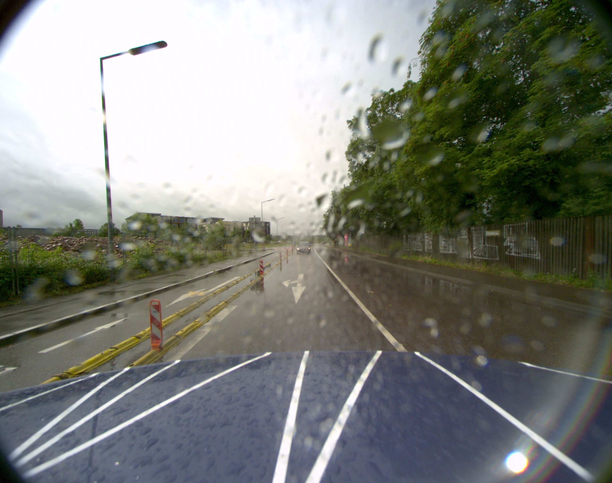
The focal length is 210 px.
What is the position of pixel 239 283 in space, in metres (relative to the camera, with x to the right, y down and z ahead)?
(-2.81, 1.64, 8.91)

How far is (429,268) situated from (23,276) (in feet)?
50.9

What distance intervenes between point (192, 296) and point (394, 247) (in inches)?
675

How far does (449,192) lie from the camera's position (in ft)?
29.6

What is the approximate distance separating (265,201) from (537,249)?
33.6 metres

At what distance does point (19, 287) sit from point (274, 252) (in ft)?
86.9

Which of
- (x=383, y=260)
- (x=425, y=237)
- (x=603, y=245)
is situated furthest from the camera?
(x=383, y=260)

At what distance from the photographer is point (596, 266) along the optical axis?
6.11 metres

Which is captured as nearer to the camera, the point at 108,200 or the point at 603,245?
the point at 603,245

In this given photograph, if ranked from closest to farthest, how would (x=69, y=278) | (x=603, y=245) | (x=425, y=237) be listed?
(x=603, y=245)
(x=69, y=278)
(x=425, y=237)

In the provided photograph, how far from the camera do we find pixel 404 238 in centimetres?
1749

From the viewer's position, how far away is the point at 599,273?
19.8ft

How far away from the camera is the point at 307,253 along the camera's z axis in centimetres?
2695

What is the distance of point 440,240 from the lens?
12724mm

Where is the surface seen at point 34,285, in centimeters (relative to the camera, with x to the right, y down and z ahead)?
(-787, 119, 620)

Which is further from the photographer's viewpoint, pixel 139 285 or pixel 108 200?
pixel 139 285

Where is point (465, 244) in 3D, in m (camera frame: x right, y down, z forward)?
(7.87, 0.05, 10.68)

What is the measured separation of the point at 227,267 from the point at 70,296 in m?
7.68

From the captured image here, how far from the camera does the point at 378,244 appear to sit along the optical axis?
24.1 m

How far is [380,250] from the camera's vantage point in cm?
2344

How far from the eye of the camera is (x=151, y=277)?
10196 mm

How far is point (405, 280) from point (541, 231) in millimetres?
10522

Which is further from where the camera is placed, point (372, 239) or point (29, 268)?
point (372, 239)
